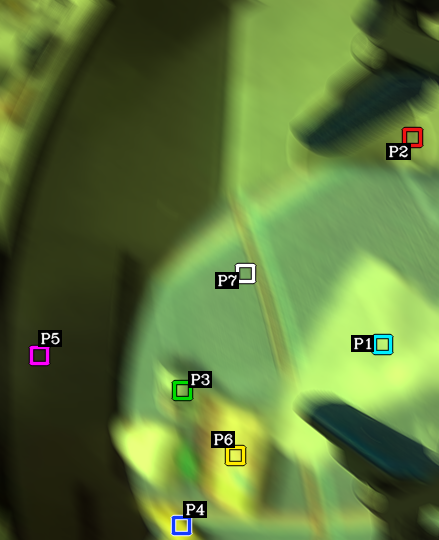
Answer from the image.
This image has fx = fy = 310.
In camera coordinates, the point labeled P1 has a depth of 19.9 cm.
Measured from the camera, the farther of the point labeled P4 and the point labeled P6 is the point labeled P4.
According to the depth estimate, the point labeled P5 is 64.0 cm from the camera.
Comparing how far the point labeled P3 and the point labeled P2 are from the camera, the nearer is the point labeled P3.
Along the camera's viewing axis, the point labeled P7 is 32.3 cm out.
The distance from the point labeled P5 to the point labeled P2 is 88.8 cm.
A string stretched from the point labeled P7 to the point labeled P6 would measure 18.2 cm.
